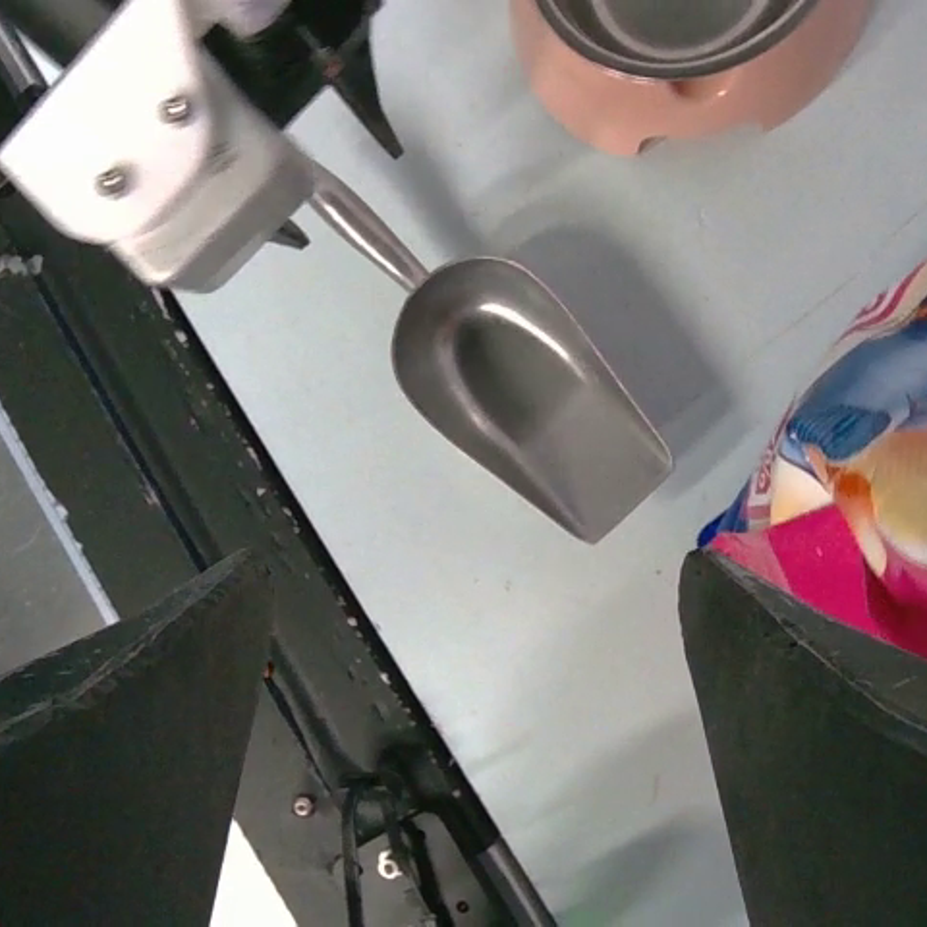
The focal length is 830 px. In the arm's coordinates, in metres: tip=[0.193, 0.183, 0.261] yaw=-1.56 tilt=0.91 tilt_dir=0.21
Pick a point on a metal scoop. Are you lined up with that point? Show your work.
Metal scoop: pixel (506, 377)
Going straight down, the gripper lands at: (607, 507)
Gap right in the image ≈ -0.048 m
Gap up in the image ≈ 0.061 m
Image right, in the arm's axes = (cos(yaw), sin(yaw)) = (cos(-1.56), sin(-1.56)) = (0.011, -1.000)
Image up, in the arm's axes = (-sin(yaw), cos(yaw)) = (1.000, 0.011)
Move = gap right · image right + gap up · image up = -0.048 · (0.011, -1.000) + 0.061 · (1.000, 0.011) = (0.060, 0.049) m
Target = tip + move = (0.193, 0.183) + (0.060, 0.049) = (0.253, 0.232) m
Distance to move = √(0.060² + 0.049²) = 0.077 m
Lined up (within 0.02 m)? 0.077 ≥ 0.02, so no
